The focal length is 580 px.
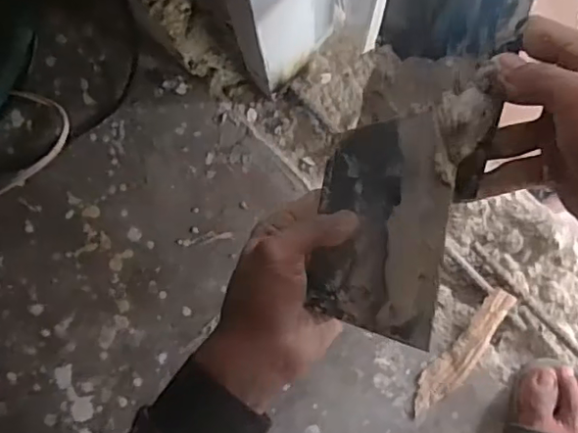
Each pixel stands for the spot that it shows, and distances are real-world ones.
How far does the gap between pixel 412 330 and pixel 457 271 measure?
0.27m

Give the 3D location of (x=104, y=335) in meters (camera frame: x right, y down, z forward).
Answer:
(-0.192, 0.124, 0.604)

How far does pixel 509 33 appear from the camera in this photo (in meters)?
0.34

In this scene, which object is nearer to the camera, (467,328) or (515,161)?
(515,161)

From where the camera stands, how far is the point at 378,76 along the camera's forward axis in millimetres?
392

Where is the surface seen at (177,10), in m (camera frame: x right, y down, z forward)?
(-0.087, -0.161, 0.453)

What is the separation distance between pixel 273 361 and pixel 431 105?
0.19 metres

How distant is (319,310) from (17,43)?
46.2 cm

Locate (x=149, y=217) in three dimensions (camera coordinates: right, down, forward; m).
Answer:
(-0.146, 0.002, 0.609)

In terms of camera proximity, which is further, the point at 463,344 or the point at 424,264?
the point at 463,344

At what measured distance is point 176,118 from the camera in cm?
61.7

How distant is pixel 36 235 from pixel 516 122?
1.627 ft

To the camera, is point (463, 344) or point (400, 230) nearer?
point (400, 230)

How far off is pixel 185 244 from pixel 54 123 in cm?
19.4

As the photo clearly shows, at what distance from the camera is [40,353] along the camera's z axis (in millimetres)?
602

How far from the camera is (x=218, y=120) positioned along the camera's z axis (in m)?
0.61

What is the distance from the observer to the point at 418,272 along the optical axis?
0.34 m

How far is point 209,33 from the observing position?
21.17 inches

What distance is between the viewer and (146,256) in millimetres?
603

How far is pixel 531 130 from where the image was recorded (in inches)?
13.49

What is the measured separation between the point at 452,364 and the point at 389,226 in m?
0.27
